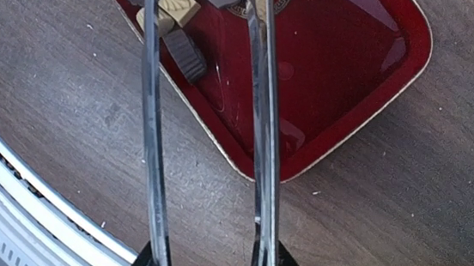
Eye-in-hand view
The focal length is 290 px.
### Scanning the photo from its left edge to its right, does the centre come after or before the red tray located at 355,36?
before

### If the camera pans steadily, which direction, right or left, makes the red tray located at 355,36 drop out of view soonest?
left

